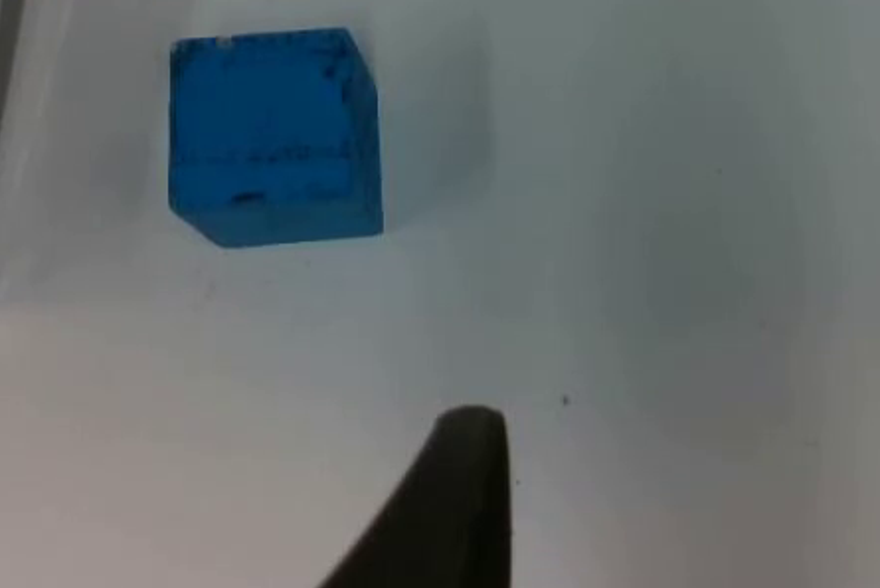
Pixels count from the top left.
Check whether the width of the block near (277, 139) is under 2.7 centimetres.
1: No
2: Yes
1
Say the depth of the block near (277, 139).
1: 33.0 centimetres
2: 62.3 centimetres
1
